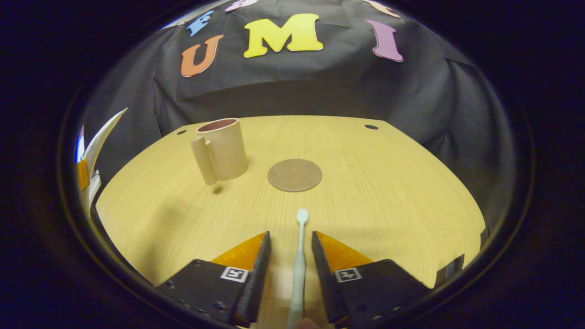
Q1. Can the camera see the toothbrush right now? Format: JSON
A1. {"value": true}

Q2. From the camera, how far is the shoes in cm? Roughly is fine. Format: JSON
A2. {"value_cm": null}

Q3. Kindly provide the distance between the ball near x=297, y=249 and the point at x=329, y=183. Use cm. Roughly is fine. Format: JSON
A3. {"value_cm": null}

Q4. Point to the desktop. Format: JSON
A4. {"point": [388, 192]}

